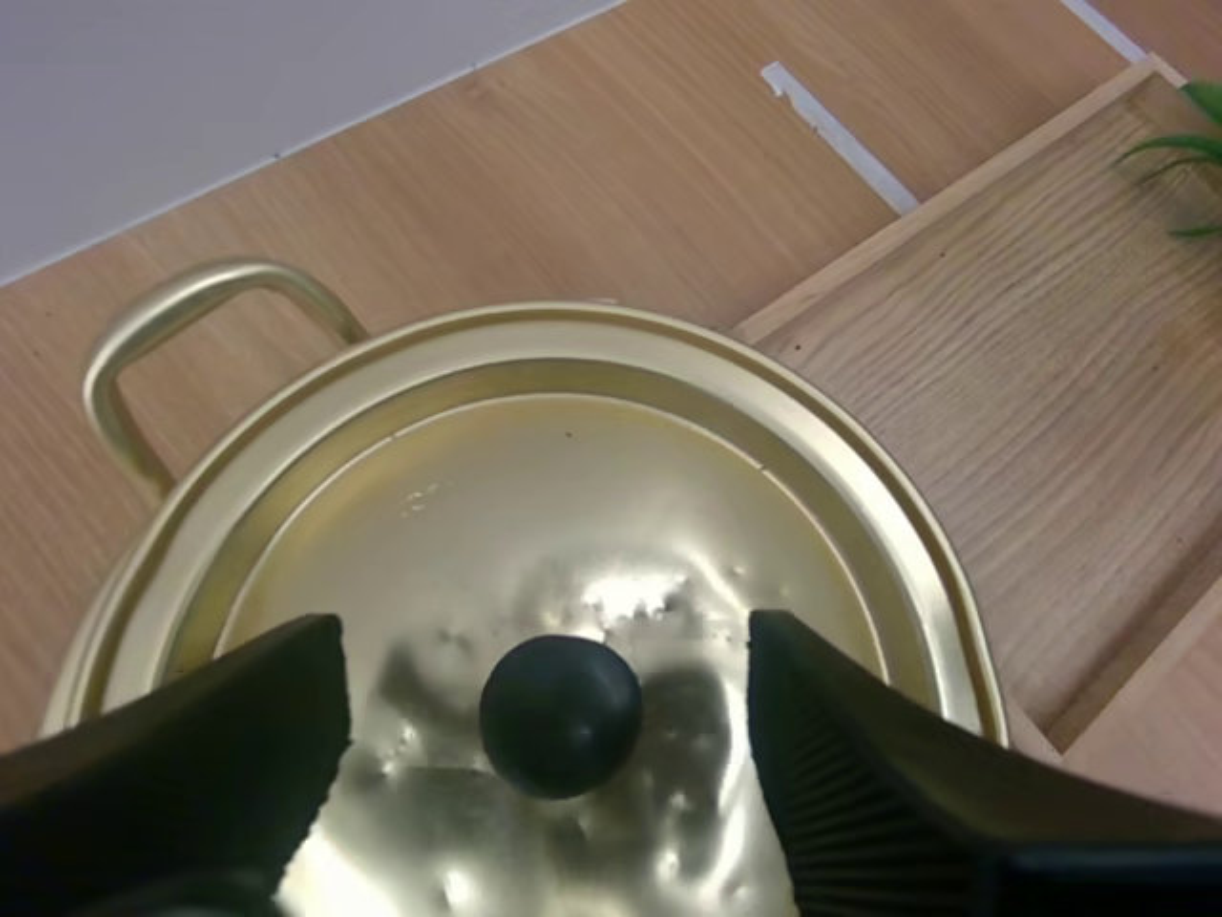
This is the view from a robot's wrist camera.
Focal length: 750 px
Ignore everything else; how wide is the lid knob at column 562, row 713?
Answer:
26mm
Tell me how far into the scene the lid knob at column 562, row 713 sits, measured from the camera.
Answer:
113mm
